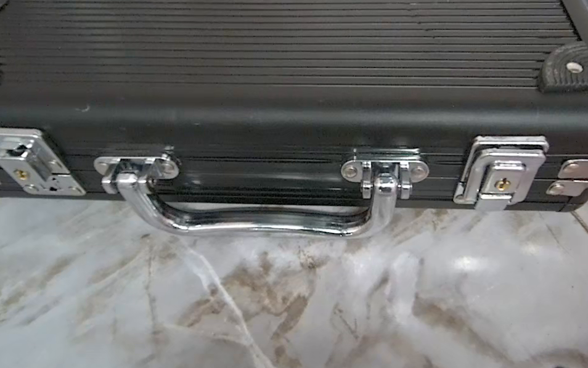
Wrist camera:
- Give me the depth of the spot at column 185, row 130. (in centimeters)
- It's roughly 15.6 cm from the lens.
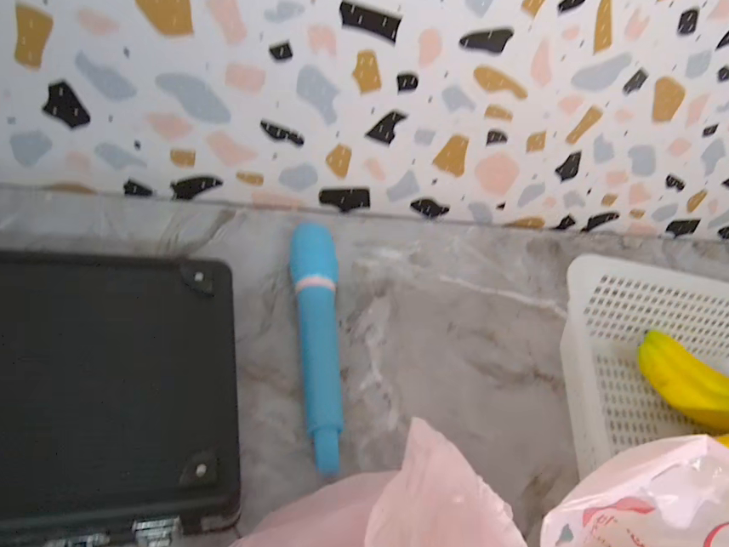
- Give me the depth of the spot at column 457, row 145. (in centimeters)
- It's roughly 64.0 cm from the lens.
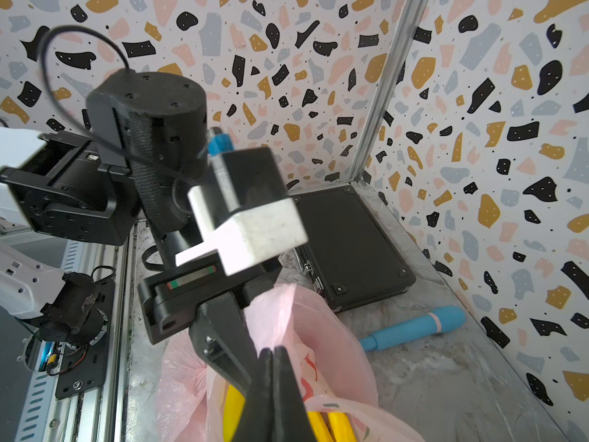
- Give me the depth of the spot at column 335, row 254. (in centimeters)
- It's roughly 56.3 cm from the lens.
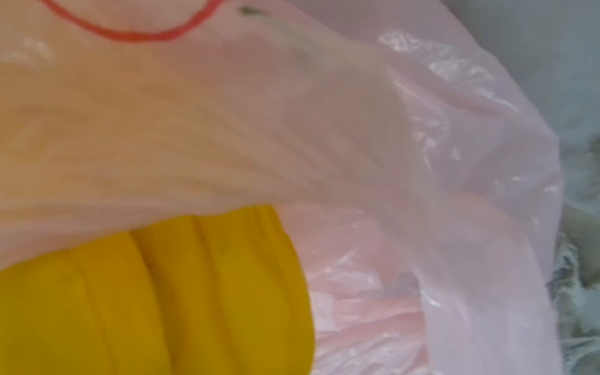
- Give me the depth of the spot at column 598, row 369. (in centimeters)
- It's roughly 27.3 cm from the lens.
